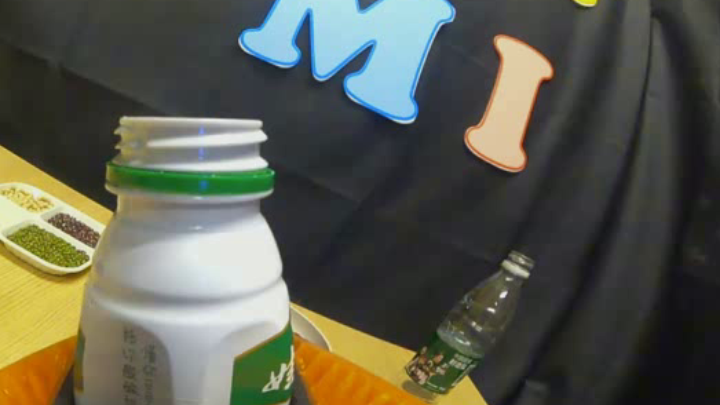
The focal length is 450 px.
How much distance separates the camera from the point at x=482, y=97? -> 75.8 cm
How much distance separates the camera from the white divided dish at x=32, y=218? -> 34.5 cm
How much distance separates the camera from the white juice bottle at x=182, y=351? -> 8.3 cm
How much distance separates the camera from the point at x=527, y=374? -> 88.9 cm
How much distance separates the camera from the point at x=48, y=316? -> 26.0 cm
